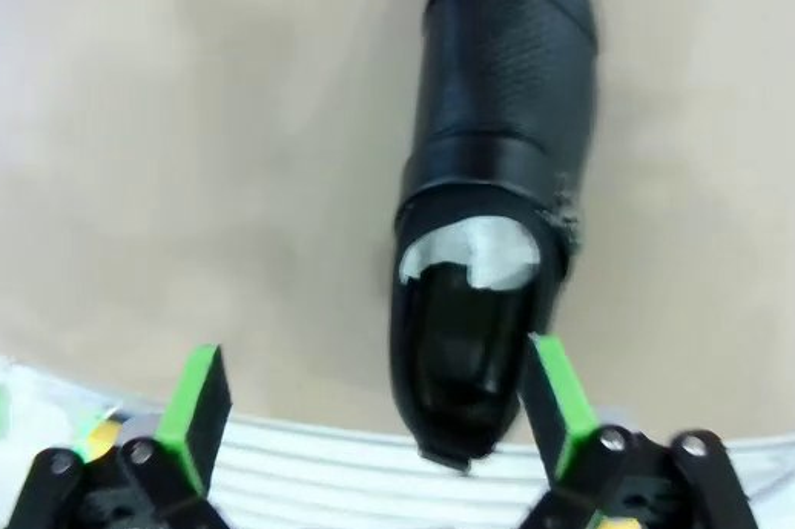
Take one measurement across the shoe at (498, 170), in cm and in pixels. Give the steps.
True size ≈ 7.0 cm
Endpoints: (410, 158), (579, 181)
Apparent size = √((579 - 410)² + (181 - 158)²) = 171 px
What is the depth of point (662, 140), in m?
0.259
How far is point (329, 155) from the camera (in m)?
0.303
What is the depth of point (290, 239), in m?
0.316
